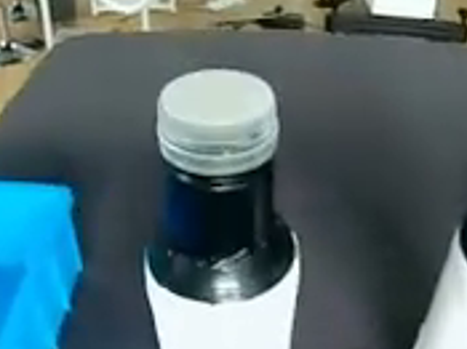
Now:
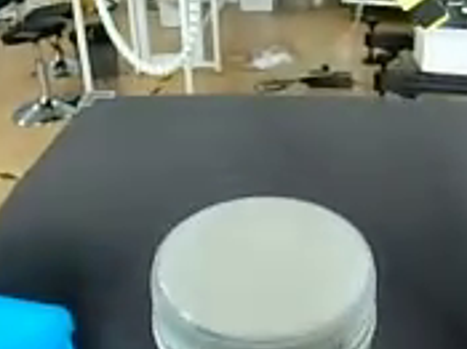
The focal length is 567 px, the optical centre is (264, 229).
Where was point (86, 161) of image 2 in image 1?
[63, 88]
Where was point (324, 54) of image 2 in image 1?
out of view
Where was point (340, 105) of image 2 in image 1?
[293, 41]
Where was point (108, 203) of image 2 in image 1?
[85, 122]
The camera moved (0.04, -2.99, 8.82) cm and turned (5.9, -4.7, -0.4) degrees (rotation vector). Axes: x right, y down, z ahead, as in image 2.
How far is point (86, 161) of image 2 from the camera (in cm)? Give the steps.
Match in image 1: (63, 88)
Lens distortion: too large to triangulate
Depth ≈ 52.9 cm
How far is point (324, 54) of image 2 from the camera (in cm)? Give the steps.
Match in image 1: out of view, so can't triangulate
Depth ≈ 304.6 cm
